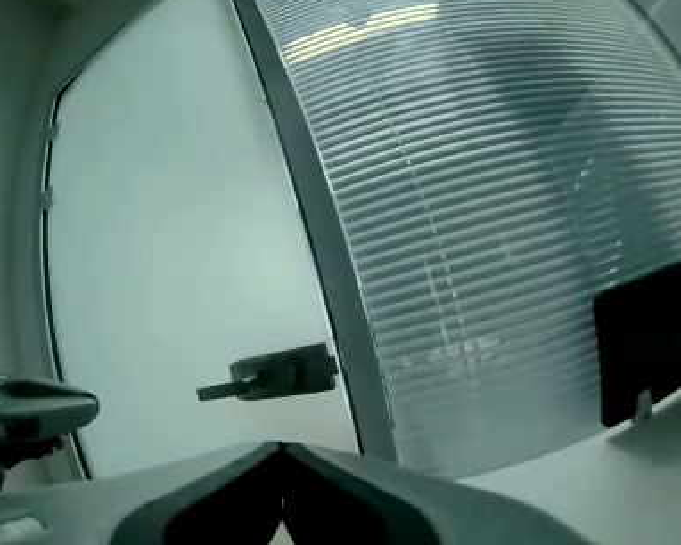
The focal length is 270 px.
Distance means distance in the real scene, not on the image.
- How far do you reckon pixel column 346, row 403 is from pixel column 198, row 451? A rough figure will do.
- roughly 35 centimeters
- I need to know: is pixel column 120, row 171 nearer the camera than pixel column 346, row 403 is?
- nope
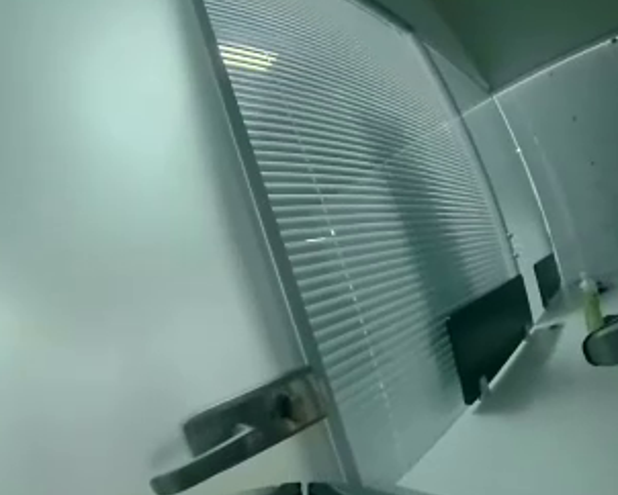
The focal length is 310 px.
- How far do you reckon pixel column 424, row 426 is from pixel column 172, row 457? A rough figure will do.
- roughly 51 centimeters
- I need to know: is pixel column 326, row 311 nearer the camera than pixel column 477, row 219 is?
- yep
